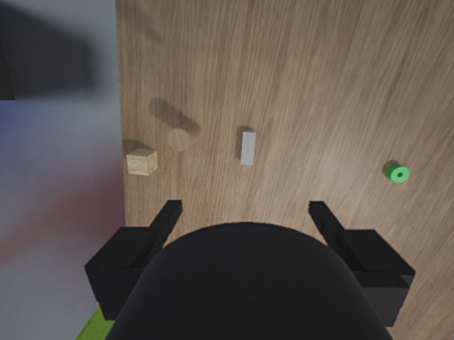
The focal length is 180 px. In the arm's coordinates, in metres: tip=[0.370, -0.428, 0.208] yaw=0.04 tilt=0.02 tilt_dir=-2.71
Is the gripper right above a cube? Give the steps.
Cube: pixel (141, 161)
Where the gripper would land: (246, 134)
Error right in the image ≈ -0.215 m
Error up in the image ≈ -0.053 m
Image right, in the arm's axes = (cos(yaw), sin(yaw)) = (cos(0.04), sin(0.04)) = (0.999, 0.040)
Image up, in the arm's axes = (-sin(yaw), cos(yaw)) = (-0.040, 0.999)
Move = error right * image right + error up * image up = -0.215 * (0.999, 0.040) + (-0.053) * (-0.040, 0.999) = (-0.213, -0.062) m
Target = tip + move = (0.370, -0.428) + (-0.213, -0.062) = (0.157, -0.490) m
Length of the move = sqrt((-0.213)^2 + (-0.062)^2) = 0.222 m
Lined up (within 0.02 m)? 0.222 >= 0.02, so no
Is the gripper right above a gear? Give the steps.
Gear: pixel (396, 173)
Where the gripper would land: (246, 134)
Error right in the image ≈ 0.320 m
Error up in the image ≈ -0.082 m
Image right, in the arm's axes = (cos(yaw), sin(yaw)) = (cos(0.04), sin(0.04)) = (0.999, 0.040)
Image up, in the arm's axes = (-sin(yaw), cos(yaw)) = (-0.040, 0.999)
Move = error right * image right + error up * image up = 0.320 * (0.999, 0.040) + (-0.082) * (-0.040, 0.999) = (0.323, -0.069) m
Target = tip + move = (0.370, -0.428) + (0.323, -0.069) = (0.693, -0.497) m
Length of the move = sqrt(0.323^2 + (-0.069)^2) = 0.330 m
Lined up (within 0.02 m)? 0.330 >= 0.02, so no
